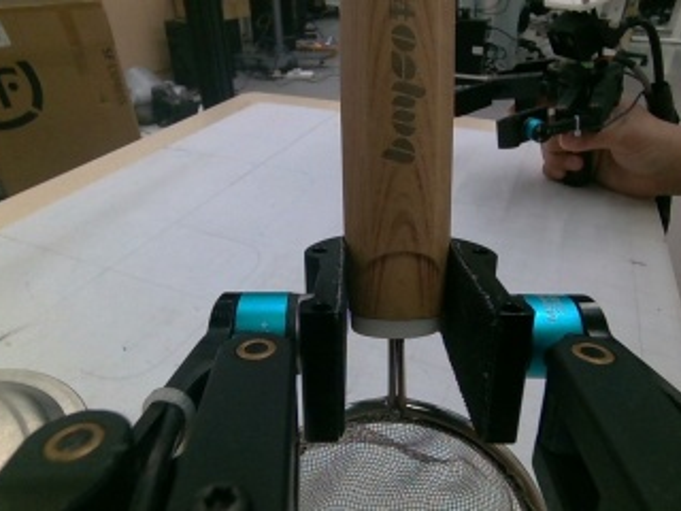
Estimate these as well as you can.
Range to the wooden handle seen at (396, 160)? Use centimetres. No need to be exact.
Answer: roughly 9 centimetres
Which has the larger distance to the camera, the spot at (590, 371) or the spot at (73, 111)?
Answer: the spot at (73, 111)
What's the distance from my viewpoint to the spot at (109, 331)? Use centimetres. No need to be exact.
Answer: roughly 29 centimetres
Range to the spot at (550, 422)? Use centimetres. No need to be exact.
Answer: roughly 7 centimetres
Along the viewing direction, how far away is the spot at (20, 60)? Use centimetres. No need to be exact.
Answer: roughly 159 centimetres
